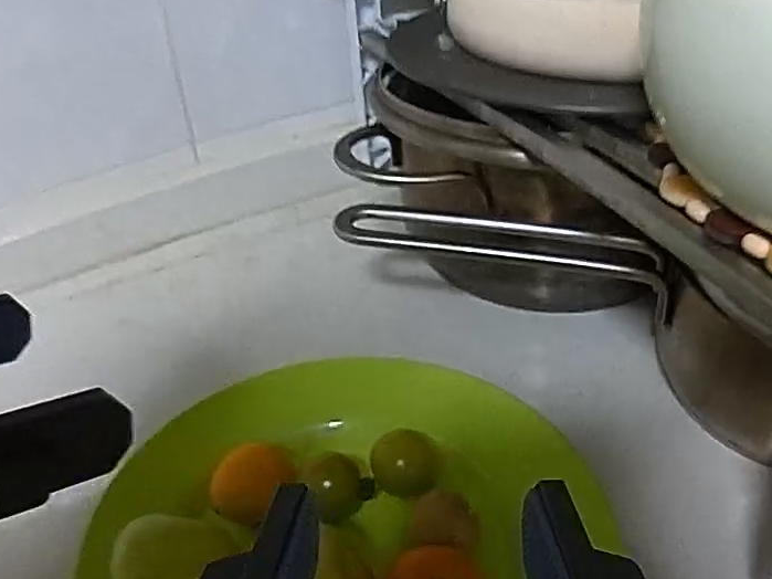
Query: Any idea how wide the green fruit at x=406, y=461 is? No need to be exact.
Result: 1 inch
